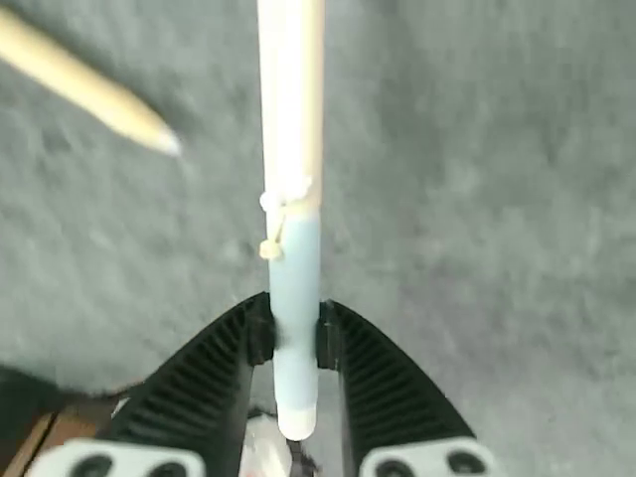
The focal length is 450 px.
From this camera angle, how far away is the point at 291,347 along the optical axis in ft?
0.41

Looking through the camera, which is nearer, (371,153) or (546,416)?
(371,153)

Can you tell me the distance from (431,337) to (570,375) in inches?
2.51

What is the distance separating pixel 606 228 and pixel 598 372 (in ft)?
0.26

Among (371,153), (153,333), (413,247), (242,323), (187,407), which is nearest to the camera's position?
(187,407)

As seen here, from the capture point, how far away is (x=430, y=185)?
0.473ft

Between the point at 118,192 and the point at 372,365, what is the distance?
11.4 cm

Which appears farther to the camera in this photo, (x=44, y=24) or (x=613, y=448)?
(x=613, y=448)

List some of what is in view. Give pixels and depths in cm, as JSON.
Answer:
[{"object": "cream pen", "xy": [290, 140], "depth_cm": 9.7}]

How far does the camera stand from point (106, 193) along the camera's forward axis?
163mm

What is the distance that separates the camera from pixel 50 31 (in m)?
0.13

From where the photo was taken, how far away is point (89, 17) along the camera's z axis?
12.3 centimetres

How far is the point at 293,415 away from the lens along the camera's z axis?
0.458 feet

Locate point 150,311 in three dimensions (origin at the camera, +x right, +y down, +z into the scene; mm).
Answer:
(-81, 33, 204)

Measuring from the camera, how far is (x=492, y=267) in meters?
0.16

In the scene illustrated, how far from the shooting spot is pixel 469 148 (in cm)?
13.4

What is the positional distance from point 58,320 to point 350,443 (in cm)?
18.9

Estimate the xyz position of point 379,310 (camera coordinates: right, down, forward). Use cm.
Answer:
(2.1, 2.9, 18.5)
